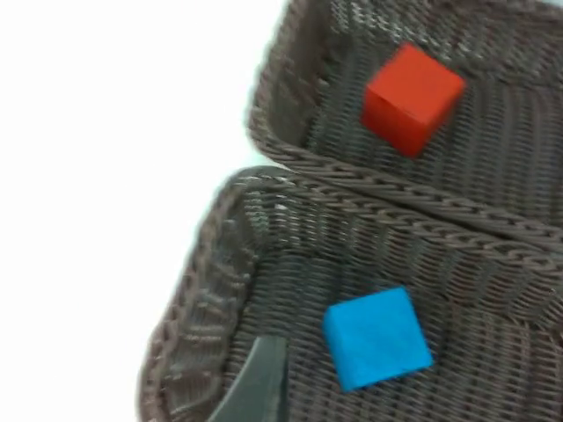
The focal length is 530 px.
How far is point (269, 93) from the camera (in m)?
0.376
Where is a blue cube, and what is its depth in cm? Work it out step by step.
Pixel: (374, 336)
Endpoints: (363, 297), (388, 378)
Apparent span = sqrt((388 - 363)**2 + (378 - 297)**2) = 85 px
Real span ~ 5.0 cm
Distance from the camera = focal length * real span / apparent span = 530 * 5.0 / 85 = 31.2 cm
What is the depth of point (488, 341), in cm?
38.1
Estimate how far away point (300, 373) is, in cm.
37.1
